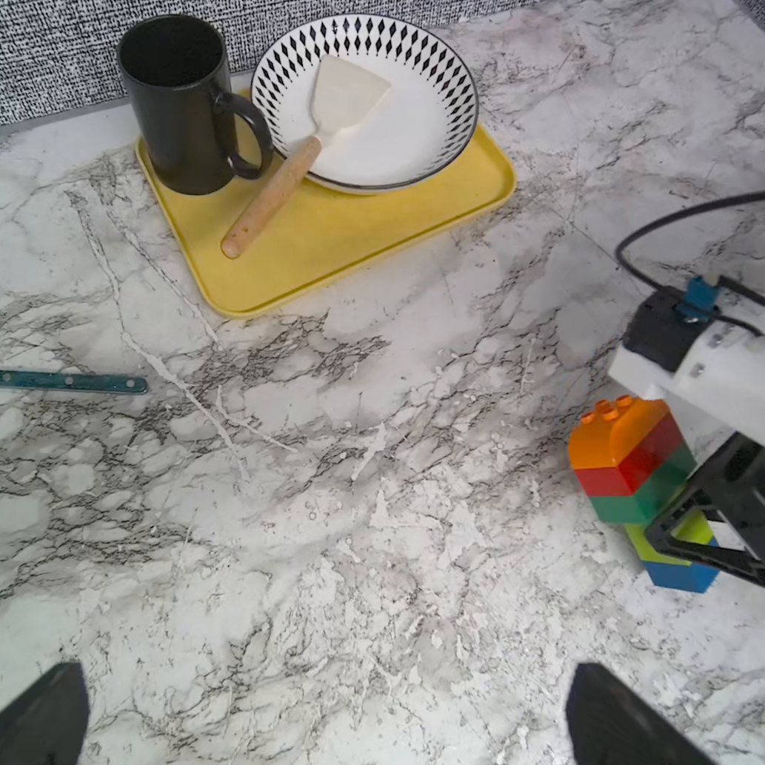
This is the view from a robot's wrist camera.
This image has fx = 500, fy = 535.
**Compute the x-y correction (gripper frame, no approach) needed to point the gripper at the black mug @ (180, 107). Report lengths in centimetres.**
In the end effector's frame, pointing the fingers straight at the black mug @ (180, 107) calls for a shift of 10.1 centimetres to the left and 10.7 centimetres up.

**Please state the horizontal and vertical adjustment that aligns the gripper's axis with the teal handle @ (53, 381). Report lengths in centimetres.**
You'd move 19.4 centimetres to the left and 6.2 centimetres down.

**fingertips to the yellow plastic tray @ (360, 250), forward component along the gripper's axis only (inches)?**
14.6 inches in the pointing direction.

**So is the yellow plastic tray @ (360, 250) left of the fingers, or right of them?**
right

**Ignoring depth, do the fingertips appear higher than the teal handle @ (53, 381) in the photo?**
No.

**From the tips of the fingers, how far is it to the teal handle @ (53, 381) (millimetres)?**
Around 340 millimetres to the teal handle @ (53, 381).

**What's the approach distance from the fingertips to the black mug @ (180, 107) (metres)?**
Looks like 0.357 metres.

